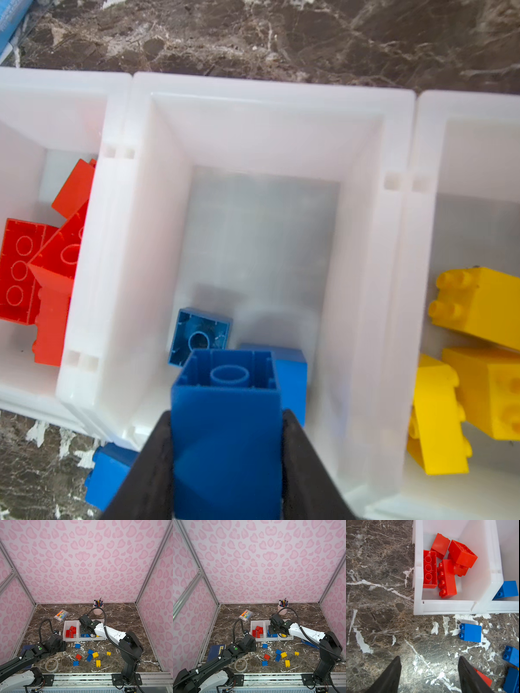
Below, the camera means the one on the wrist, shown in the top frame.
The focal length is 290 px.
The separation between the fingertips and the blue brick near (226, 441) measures 1.7 centimetres.
